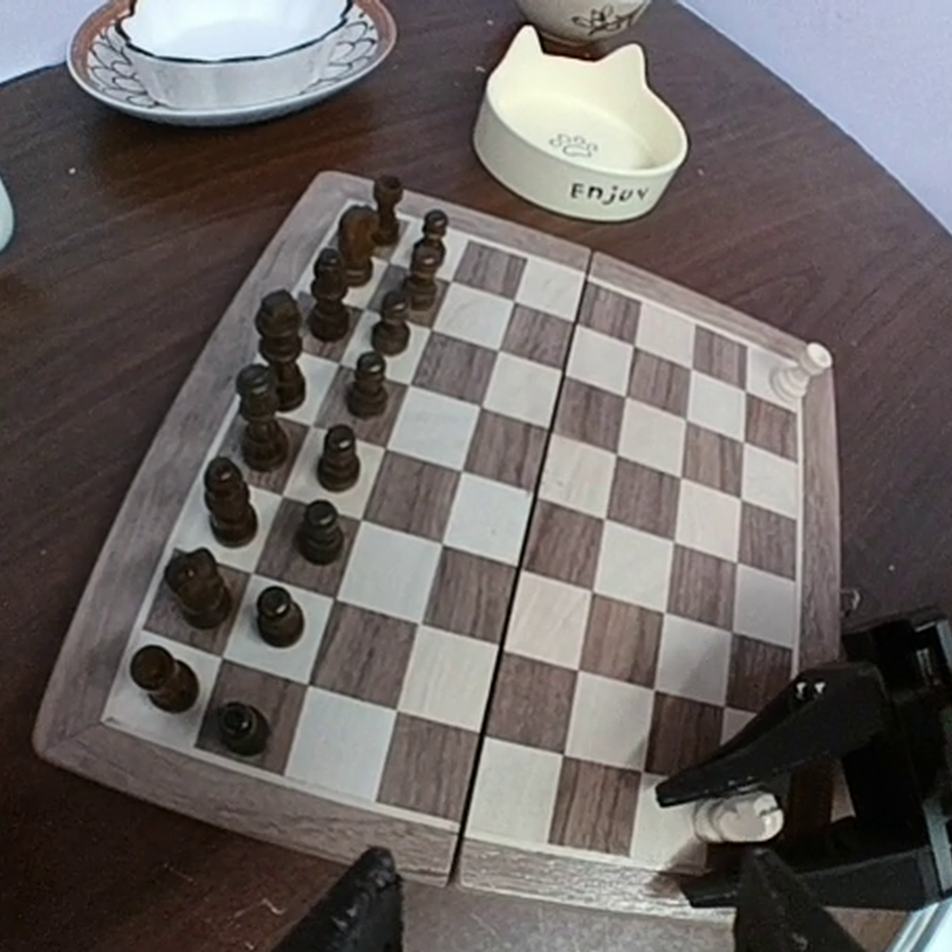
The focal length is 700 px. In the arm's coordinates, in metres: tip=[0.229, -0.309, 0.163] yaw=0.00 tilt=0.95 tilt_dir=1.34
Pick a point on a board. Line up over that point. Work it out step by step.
Board: at (583, 573)
Spot straight below the gripper: (447, 870)
Error right in the picture ≈ 0.044 m
Error up in the picture ≈ 0.107 m
Picture right, in the arm's axes = (cos(yaw), sin(yaw)) = (cos(0.00), sin(0.00)) = (1.000, 0.000)
Picture up, in the arm's axes = (-sin(yaw), cos(yaw)) = (0.000, 1.000)
Move = error right × picture right + error up × picture up = 0.044 × (1.000, 0.000) + 0.107 × (0.000, 1.000) = (0.044, 0.107) m
Target = tip + move = (0.229, -0.309) + (0.044, 0.107) = (0.273, -0.202) m
Length of the move = √(0.044² + 0.107²) = 0.116 m
Already lined up (within 0.02 m)? 0.116 ≥ 0.02, so no
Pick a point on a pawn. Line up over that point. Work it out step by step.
Pawn: at (366, 397)
Spot straight below the gripper: (447, 870)
Error right in the picture ≈ -0.044 m
Error up in the picture ≈ 0.160 m
Picture right, in the arm's axes = (cos(yaw), sin(yaw)) = (cos(0.00), sin(0.00)) = (1.000, 0.000)
Picture up, in the arm's axes = (-sin(yaw), cos(yaw)) = (0.000, 1.000)
Move = error right × picture right + error up × picture up = -0.044 × (1.000, 0.000) + 0.160 × (0.000, 1.000) = (-0.044, 0.160) m
Target = tip + move = (0.229, -0.309) + (-0.044, 0.160) = (0.185, -0.149) m
Length of the move = √((-0.044)² + 0.160²) = 0.166 m
Already lined up (within 0.02 m)? 0.166 ≥ 0.02, so no
